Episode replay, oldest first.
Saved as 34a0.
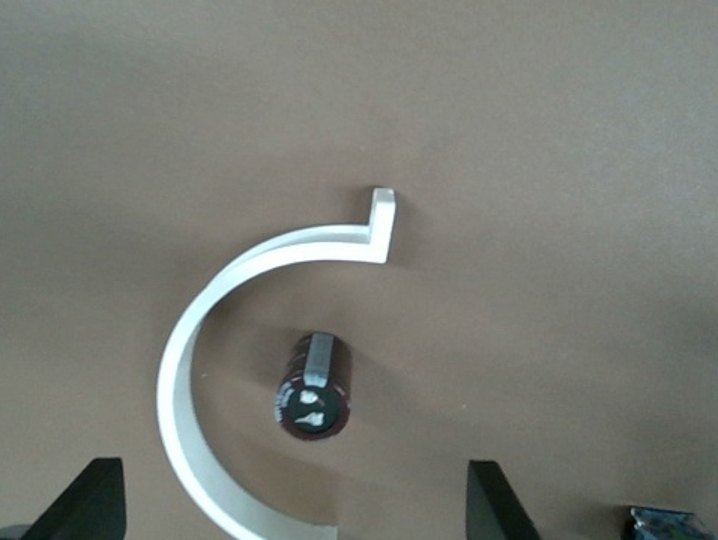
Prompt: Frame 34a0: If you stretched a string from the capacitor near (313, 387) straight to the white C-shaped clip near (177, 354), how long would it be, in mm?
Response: 64 mm.

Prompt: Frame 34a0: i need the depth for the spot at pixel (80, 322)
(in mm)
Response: 268 mm.

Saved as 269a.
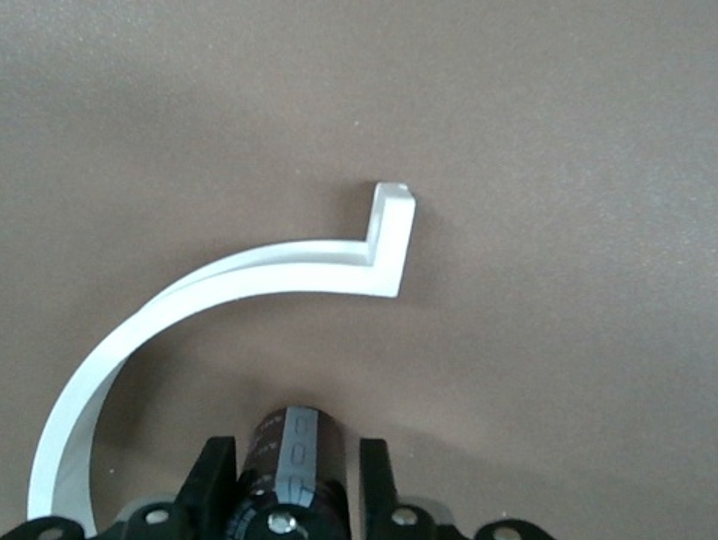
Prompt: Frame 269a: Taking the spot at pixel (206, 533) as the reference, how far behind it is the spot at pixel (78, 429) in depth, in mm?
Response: 28 mm.

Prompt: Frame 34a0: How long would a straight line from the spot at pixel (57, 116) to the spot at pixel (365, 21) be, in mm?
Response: 137 mm.

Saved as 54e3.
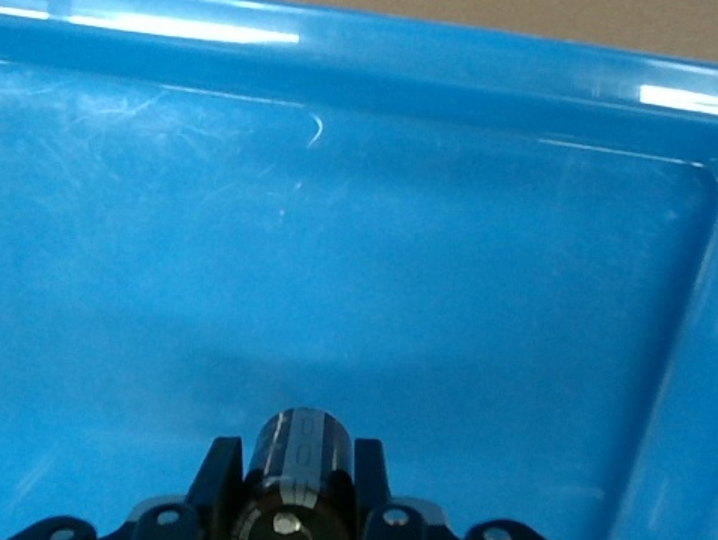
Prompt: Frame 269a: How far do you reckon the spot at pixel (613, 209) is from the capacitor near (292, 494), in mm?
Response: 117 mm.

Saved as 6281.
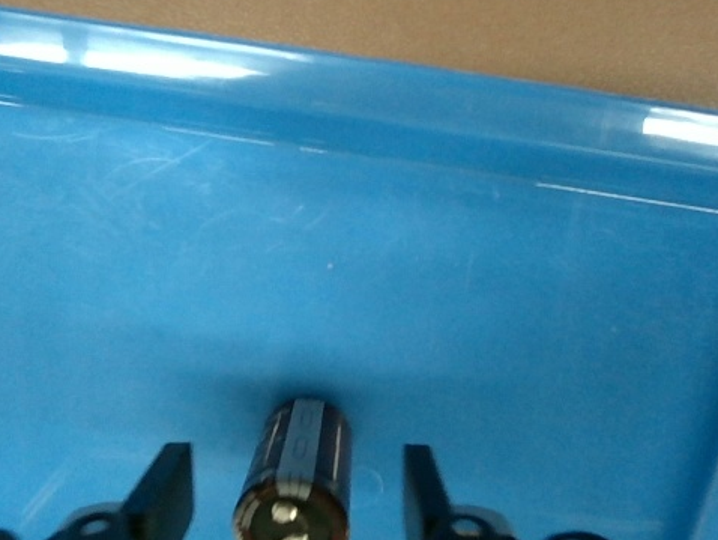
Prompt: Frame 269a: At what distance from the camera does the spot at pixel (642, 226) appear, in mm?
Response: 170 mm.

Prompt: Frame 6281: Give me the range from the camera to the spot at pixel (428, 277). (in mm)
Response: 178 mm.

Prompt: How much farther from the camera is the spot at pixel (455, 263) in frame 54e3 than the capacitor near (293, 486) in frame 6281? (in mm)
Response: 46 mm.

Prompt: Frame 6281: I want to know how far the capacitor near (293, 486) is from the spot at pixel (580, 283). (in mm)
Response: 103 mm.

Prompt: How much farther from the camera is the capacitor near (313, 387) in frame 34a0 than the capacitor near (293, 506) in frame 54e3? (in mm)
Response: 87 mm.

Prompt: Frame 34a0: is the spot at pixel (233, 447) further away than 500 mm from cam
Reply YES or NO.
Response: NO.

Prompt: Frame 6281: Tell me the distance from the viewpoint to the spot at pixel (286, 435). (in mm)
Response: 164 mm.

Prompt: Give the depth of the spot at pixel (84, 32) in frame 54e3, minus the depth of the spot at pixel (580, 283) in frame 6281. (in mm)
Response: -38 mm.

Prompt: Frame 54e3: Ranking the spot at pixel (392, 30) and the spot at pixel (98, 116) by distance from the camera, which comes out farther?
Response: The spot at pixel (98, 116).

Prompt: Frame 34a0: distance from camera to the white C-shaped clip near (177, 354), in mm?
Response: 245 mm.

